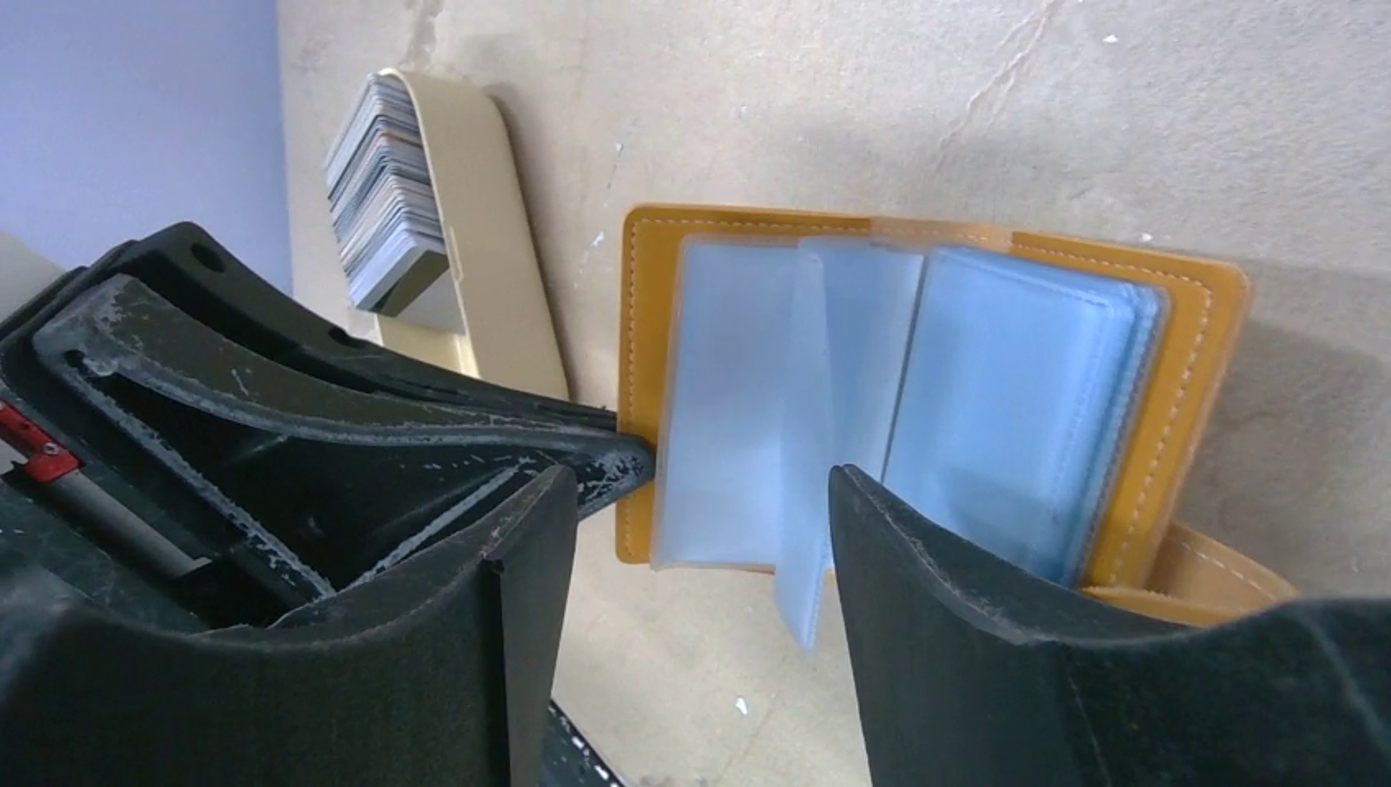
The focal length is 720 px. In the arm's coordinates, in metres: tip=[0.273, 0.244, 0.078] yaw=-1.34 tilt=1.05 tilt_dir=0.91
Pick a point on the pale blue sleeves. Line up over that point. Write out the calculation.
Pale blue sleeves: pixel (1001, 394)
Spot straight below the gripper: (787, 458)
Offset right in the picture ≈ 0.050 m
Offset up in the picture ≈ 0.020 m
Picture right, in the arm's axes = (cos(yaw), sin(yaw)) = (cos(-1.34), sin(-1.34)) = (0.229, -0.973)
Picture up, in the arm's axes = (-sin(yaw), cos(yaw)) = (0.973, 0.229)
Move = offset right × picture right + offset up × picture up = 0.050 × (0.229, -0.973) + 0.020 × (0.973, 0.229) = (0.031, -0.044) m
Target = tip + move = (0.273, 0.244) + (0.031, -0.044) = (0.304, 0.200) m
Distance to move = √(0.031² + (-0.044)²) = 0.054 m
Already lined up (within 0.02 m)? 0.054 ≥ 0.02, so no
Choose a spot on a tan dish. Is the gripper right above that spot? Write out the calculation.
Tan dish: pixel (494, 279)
Spot straight below the gripper: (787, 458)
Offset right in the picture ≈ -0.167 m
Offset up in the picture ≈ 0.043 m
Picture right, in the arm's axes = (cos(yaw), sin(yaw)) = (cos(-1.34), sin(-1.34)) = (0.229, -0.973)
Picture up, in the arm's axes = (-sin(yaw), cos(yaw)) = (0.973, 0.229)
Move = offset right × picture right + offset up × picture up = -0.167 × (0.229, -0.973) + 0.043 × (0.973, 0.229) = (0.004, 0.172) m
Target = tip + move = (0.273, 0.244) + (0.004, 0.172) = (0.277, 0.416) m
Distance to move = √(0.004² + 0.172²) = 0.172 m
Lined up (within 0.02 m)? 0.172 ≥ 0.02, so no
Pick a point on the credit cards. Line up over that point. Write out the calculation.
Credit cards: pixel (379, 189)
Spot straight below the gripper: (787, 458)
Offset right in the picture ≈ -0.204 m
Offset up in the picture ≈ 0.081 m
Picture right, in the arm's axes = (cos(yaw), sin(yaw)) = (cos(-1.34), sin(-1.34)) = (0.229, -0.973)
Picture up, in the arm's axes = (-sin(yaw), cos(yaw)) = (0.973, 0.229)
Move = offset right × picture right + offset up × picture up = -0.204 × (0.229, -0.973) + 0.081 × (0.973, 0.229) = (0.032, 0.217) m
Target = tip + move = (0.273, 0.244) + (0.032, 0.217) = (0.305, 0.461) m
Distance to move = √(0.032² + 0.217²) = 0.219 m
Already lined up (within 0.02 m)? 0.219 ≥ 0.02, so no
